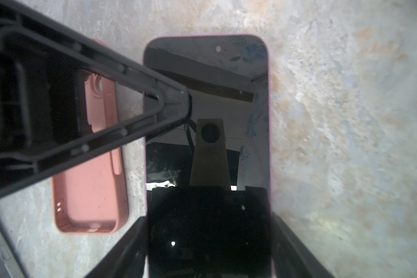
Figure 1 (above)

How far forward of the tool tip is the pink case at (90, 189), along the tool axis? 48 mm
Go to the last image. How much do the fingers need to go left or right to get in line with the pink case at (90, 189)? 104 mm to the left
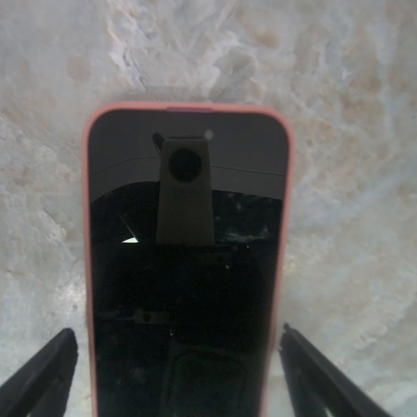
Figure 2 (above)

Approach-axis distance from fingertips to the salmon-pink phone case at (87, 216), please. 18 mm
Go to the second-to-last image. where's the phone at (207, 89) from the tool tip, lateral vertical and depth 0 mm to the right; 64 mm up; 48 mm forward
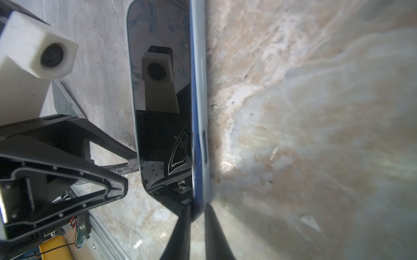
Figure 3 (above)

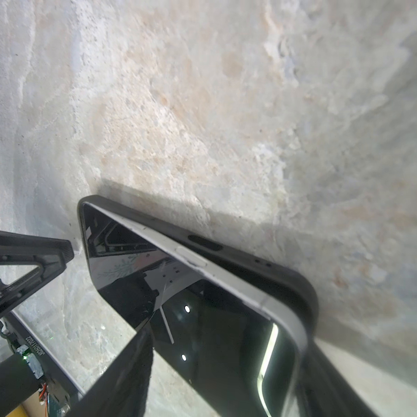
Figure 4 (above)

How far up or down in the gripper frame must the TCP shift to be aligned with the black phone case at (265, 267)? 24 mm up
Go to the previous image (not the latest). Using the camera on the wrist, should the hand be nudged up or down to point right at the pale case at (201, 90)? up
